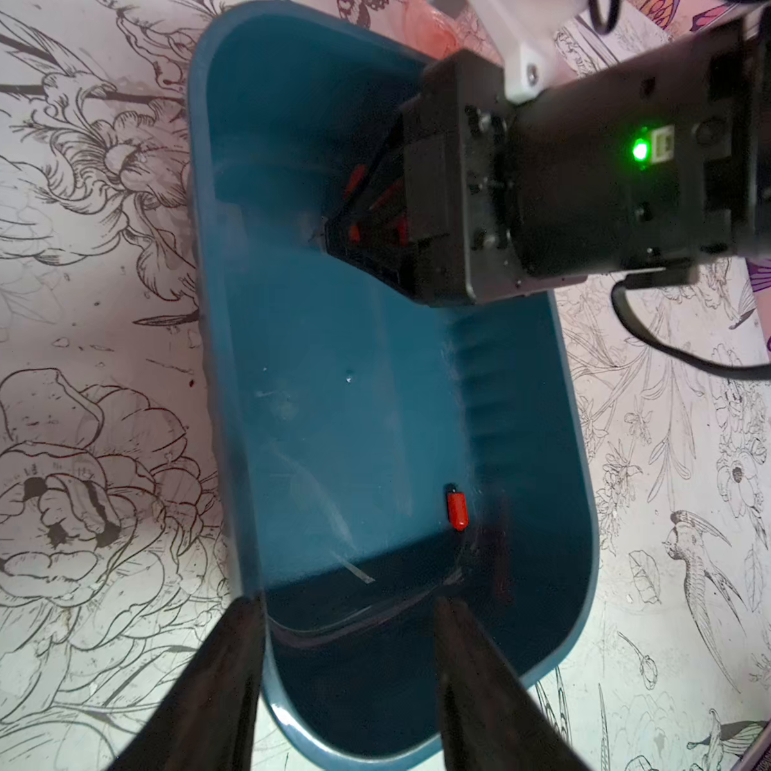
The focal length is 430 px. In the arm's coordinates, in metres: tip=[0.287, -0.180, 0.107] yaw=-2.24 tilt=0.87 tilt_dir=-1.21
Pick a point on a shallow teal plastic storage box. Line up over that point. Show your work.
Shallow teal plastic storage box: at (374, 397)
Going straight down, the gripper lands at: (227, 567)
Offset right in the picture: about 0.062 m
Offset up in the picture: about 0.070 m
Picture right, in the arm's axes = (cos(yaw), sin(yaw)) = (cos(-2.24), sin(-2.24)) = (-0.620, -0.784)
Picture up, in the arm's axes = (-sin(yaw), cos(yaw)) = (0.784, -0.620)
Move = offset right * picture right + offset up * picture up = 0.062 * (-0.620, -0.784) + 0.070 * (0.784, -0.620) = (0.016, -0.092) m
New position = tip + move = (0.287, -0.180) + (0.016, -0.092) = (0.303, -0.272) m
Length of the move = sqrt(0.016^2 + (-0.092)^2) = 0.093 m
Already lined up (within 0.02 m)? 0.093 >= 0.02, so no
